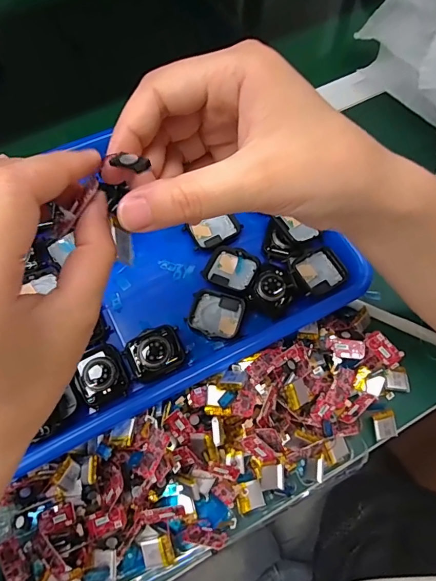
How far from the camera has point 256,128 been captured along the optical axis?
0.536 feet

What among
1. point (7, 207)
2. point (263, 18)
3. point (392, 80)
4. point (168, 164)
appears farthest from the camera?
point (263, 18)

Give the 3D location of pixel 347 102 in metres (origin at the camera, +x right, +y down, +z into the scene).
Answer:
(0.141, -0.205, 0.446)

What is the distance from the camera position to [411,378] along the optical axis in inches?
13.12

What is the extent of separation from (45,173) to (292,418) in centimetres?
23.3

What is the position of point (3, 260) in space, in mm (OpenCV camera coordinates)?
(-63, -9, 121)

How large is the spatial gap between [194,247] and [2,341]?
235mm

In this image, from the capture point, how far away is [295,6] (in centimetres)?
164.2

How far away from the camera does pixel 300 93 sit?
0.535 feet

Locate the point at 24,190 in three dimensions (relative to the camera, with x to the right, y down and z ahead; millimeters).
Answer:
(-61, -32, 129)

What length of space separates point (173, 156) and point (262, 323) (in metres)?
0.171

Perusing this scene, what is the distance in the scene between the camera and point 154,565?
27.6 centimetres

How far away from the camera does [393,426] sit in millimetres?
316

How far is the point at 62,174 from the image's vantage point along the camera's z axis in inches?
5.61

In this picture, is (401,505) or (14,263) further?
(401,505)

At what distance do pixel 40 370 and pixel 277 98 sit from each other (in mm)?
136

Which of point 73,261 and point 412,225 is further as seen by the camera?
point 412,225

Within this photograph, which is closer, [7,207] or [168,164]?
[7,207]

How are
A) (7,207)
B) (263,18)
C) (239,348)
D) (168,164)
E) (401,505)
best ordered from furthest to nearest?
(263,18)
(401,505)
(239,348)
(168,164)
(7,207)

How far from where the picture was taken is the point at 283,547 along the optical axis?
0.444m

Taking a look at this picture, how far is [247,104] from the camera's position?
163mm

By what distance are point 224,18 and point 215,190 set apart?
1.925 metres

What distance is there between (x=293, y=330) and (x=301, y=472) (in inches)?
4.18
